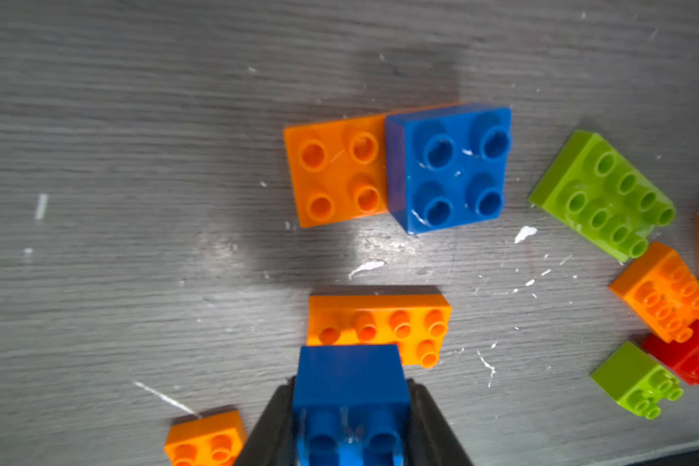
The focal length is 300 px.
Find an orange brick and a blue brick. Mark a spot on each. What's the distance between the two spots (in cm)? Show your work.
Orange brick: pixel (377, 323), depth ≈ 12.4 cm
Blue brick: pixel (349, 370), depth ≈ 7.9 cm
Offset across the image ≈ 1.3 cm
Depth offset = 12.4 - 7.9 = 4.5 cm
Straight-line distance = √(offset across the image² + depth offset²) = √(1.3² + 4.5²) = 4.7 cm
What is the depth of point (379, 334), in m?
0.126
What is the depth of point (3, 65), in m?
0.078
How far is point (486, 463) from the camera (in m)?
0.208
